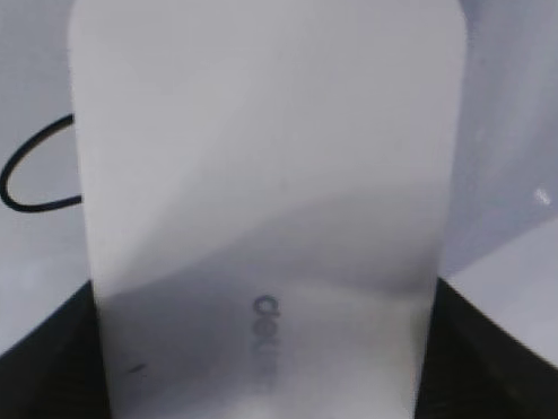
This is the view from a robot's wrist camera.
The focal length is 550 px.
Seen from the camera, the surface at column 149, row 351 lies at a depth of 10.1 cm.
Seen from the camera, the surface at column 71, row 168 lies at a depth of 13.0 cm.
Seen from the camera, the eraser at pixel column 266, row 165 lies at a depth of 8.9 cm.
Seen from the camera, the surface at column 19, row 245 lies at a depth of 13.9 cm.
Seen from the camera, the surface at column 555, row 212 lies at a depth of 13.6 cm.
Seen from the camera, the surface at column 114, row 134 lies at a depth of 8.7 cm.
